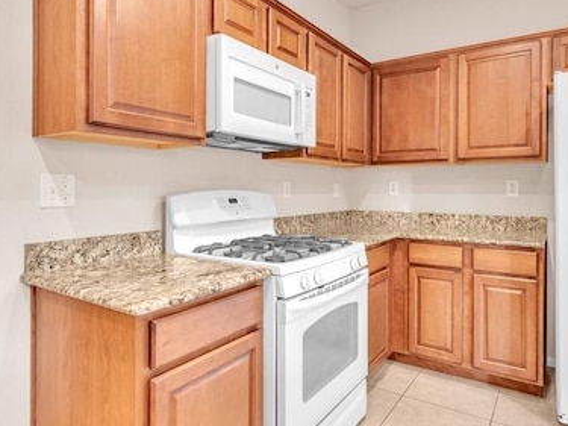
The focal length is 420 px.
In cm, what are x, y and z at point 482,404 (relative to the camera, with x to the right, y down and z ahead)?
(114, 109, 247)

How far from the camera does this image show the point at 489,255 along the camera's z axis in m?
2.57

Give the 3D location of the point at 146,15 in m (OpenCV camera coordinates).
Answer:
(-0.49, -0.71, 1.47)

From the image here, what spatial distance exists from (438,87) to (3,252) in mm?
2686

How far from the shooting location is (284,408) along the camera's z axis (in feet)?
5.35

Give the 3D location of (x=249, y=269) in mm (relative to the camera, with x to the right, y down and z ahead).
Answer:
(-130, 204, 1570)

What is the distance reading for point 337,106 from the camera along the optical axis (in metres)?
2.74

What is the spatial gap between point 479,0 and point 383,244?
1969 mm

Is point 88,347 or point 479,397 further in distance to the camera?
point 479,397

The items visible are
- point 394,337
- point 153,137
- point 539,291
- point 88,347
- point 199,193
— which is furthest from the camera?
point 394,337

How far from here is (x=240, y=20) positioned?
189cm

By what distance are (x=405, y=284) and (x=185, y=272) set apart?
179cm

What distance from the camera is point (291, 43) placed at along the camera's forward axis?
88.9 inches

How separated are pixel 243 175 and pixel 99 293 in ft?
4.51

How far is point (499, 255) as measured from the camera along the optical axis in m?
2.54

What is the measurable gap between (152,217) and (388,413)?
1.66m

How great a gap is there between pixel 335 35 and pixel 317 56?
1050 millimetres

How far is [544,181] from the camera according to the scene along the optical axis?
2837 millimetres

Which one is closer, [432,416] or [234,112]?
[234,112]

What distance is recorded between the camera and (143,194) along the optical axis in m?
1.89

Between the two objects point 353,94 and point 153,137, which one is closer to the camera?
point 153,137

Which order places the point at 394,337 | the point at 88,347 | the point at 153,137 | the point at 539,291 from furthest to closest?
1. the point at 394,337
2. the point at 539,291
3. the point at 153,137
4. the point at 88,347

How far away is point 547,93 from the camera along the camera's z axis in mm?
2559
